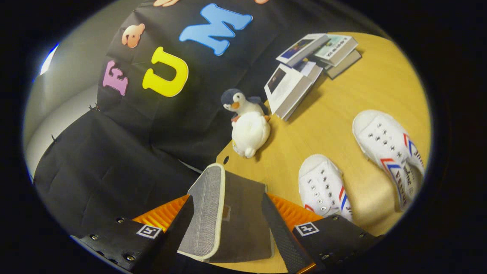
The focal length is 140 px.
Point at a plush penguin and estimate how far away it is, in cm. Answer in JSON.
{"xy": [239, 104], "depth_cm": 54.0}
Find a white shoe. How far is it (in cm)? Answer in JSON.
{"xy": [326, 179], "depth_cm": 17.0}
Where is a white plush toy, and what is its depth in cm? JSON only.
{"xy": [250, 132], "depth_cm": 46.3}
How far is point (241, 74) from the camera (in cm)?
65.5
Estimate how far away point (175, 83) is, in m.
0.724
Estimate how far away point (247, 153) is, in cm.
48.2
